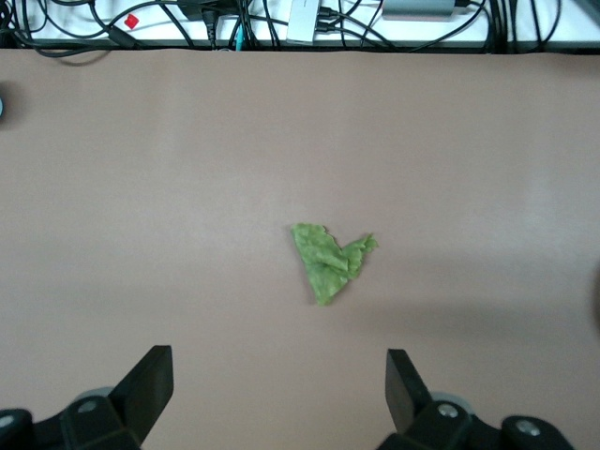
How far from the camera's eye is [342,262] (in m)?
0.476

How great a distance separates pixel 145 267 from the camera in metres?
0.521

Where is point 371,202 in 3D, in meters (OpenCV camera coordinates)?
(0.094, -0.037, 0.497)

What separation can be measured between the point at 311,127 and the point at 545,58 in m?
0.328

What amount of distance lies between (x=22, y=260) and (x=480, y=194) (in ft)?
2.183

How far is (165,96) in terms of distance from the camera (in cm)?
53.2

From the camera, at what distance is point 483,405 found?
47.2 centimetres

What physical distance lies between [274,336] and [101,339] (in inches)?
9.97

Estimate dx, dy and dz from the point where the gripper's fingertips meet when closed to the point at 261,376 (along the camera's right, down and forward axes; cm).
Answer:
(-4.7, 14.1, 33.5)

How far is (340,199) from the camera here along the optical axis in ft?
1.644

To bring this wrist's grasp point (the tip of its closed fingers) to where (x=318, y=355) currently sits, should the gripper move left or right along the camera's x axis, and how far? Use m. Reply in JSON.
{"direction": "right", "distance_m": 0.031}

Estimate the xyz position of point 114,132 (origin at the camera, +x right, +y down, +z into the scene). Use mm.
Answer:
(-279, -143, 535)

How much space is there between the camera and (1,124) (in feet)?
1.812

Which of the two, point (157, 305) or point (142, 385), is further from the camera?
point (157, 305)

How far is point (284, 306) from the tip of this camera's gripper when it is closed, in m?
0.340

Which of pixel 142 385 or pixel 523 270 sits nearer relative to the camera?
pixel 142 385

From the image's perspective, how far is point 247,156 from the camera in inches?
20.29

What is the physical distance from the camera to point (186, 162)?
0.523 meters

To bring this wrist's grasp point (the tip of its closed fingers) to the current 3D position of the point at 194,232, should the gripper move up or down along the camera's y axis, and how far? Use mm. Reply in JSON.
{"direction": "up", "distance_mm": 57}

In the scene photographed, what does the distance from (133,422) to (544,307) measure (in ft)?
1.685

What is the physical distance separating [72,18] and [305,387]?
2.127 ft

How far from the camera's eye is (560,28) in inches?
19.12

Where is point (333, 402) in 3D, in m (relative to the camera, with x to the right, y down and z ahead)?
(0.041, 0.235, 0.489)

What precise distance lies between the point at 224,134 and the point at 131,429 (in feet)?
1.492
